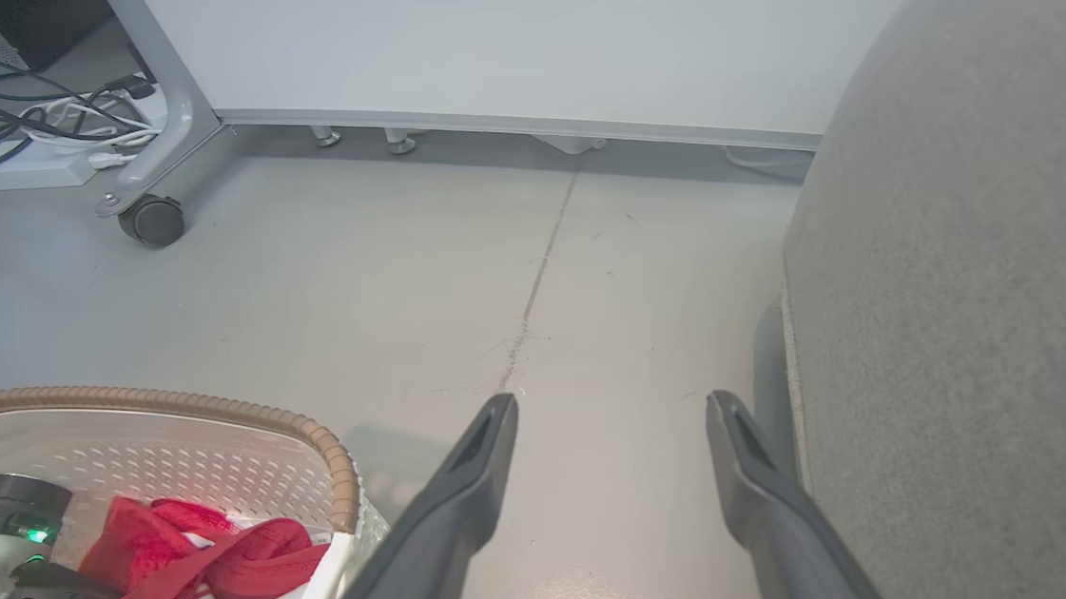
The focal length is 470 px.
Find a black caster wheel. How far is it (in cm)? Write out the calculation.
Pixel: (152, 220)
Endpoints: (134, 238), (178, 202)
Size in the image = sqrt((178 - 134)^2 + (238 - 202)^2) = 57 px
Actual size: about 6.1 cm
Depth = focal length * actual size / size in the image = 470 * 6.1 / 57 = 50.3 cm
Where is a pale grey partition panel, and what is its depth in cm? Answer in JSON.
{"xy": [520, 51], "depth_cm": 49.6}
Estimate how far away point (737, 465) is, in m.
0.082
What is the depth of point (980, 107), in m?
0.143
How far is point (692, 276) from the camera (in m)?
0.486
